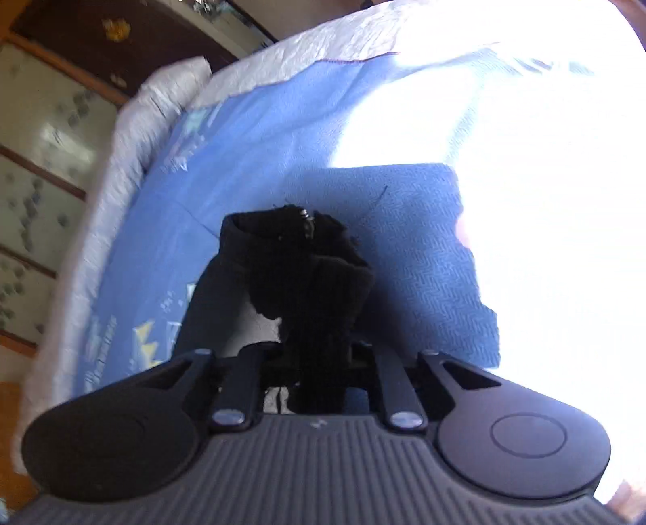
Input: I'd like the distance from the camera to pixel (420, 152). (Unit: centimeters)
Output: The depth is 15.8 centimeters.
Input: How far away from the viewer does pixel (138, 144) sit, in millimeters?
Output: I'd estimate 649 millimeters.
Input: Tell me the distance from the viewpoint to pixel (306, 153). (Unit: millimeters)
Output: It's roughly 227 millimeters from the lens.
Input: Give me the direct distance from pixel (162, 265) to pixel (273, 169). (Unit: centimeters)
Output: Estimated: 20.4 centimeters.
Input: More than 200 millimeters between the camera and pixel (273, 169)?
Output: yes
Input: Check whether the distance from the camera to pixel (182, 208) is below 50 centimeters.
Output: yes
